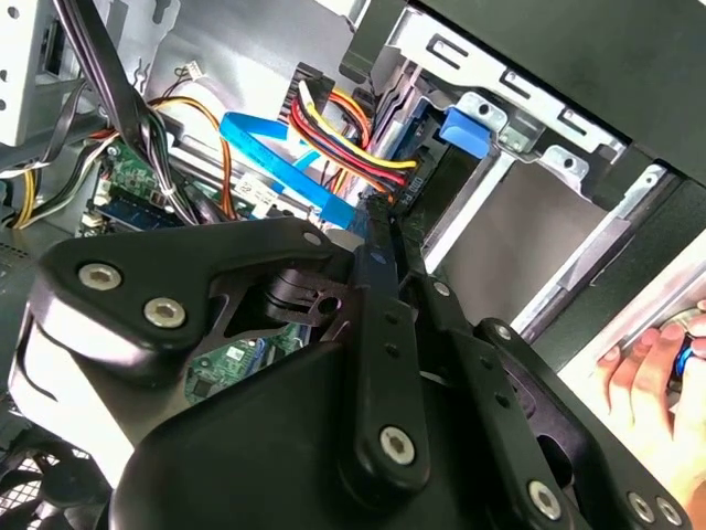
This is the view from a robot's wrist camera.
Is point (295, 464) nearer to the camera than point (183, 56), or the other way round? Looks like point (295, 464).
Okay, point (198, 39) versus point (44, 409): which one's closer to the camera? That's point (44, 409).
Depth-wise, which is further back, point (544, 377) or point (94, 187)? Point (94, 187) sits farther back.
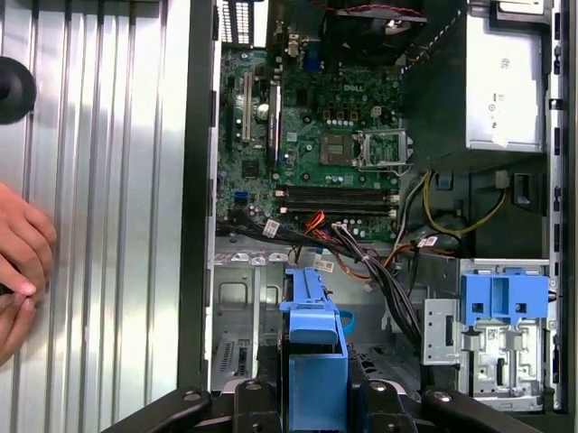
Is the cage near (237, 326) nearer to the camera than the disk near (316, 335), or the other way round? Looks like the disk.
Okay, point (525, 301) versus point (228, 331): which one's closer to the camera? That's point (525, 301).
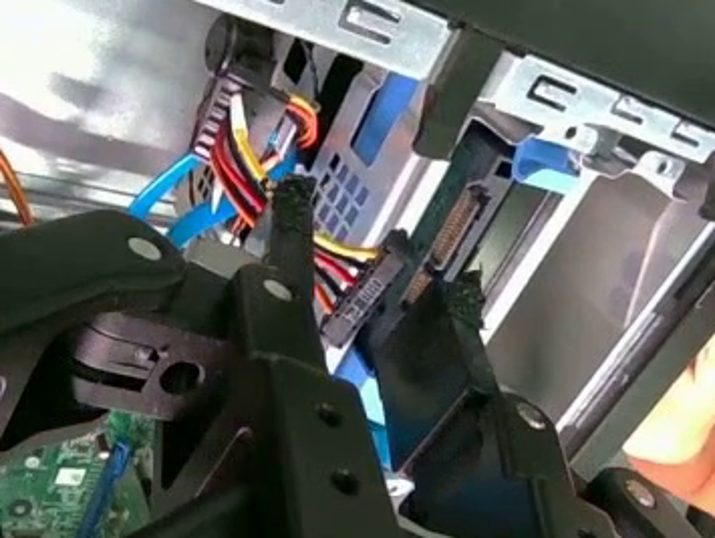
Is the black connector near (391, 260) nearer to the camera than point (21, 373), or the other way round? Looks like point (21, 373).
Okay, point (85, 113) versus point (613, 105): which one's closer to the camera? That's point (613, 105).
